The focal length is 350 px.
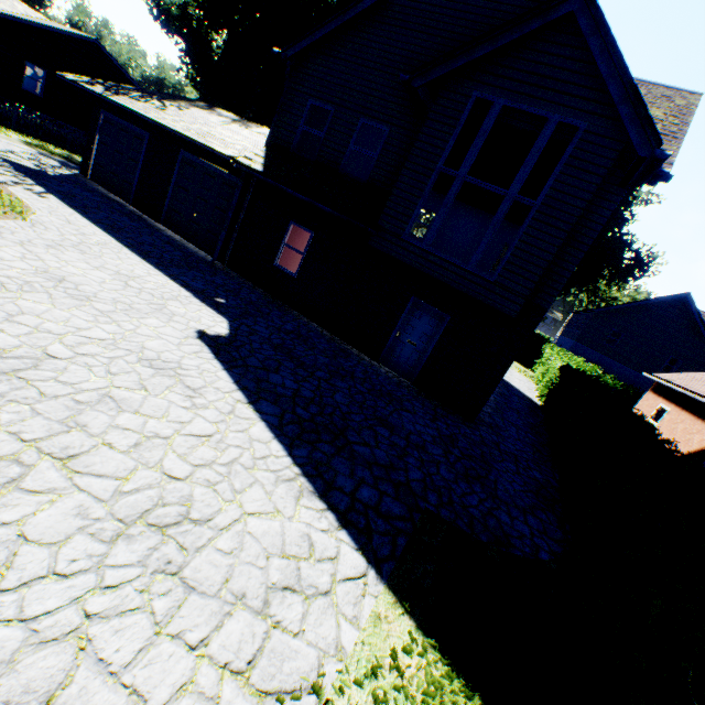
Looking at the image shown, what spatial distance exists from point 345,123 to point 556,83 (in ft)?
18.6

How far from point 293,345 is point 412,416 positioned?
11.2 feet

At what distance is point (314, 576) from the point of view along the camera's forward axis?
11.4 ft

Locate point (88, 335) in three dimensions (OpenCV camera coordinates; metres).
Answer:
(-4.01, -0.26, 5.36)

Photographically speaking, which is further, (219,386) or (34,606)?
(219,386)

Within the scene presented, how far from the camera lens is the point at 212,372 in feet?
19.6

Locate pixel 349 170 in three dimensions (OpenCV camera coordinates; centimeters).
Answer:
(-12, -825, 1595)

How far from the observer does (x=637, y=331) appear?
107ft

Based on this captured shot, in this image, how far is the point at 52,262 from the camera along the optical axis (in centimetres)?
698

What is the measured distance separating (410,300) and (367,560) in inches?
293

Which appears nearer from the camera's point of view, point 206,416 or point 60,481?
point 60,481

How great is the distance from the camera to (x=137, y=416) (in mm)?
4301

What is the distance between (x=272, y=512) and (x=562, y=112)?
30.1 ft

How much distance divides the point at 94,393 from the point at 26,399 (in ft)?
2.04

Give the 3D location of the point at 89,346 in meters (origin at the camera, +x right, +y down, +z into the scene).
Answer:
(-3.82, -0.09, 5.12)

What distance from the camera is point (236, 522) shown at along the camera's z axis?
11.8ft

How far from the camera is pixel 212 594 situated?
291 cm

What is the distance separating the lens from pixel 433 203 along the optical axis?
19344mm

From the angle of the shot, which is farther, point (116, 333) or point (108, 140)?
point (108, 140)

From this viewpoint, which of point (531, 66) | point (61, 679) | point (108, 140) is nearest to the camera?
point (61, 679)

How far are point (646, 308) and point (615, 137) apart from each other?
110 feet

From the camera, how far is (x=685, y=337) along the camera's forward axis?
31.3 m

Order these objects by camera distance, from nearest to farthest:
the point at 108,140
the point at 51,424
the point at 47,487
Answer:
the point at 47,487, the point at 51,424, the point at 108,140
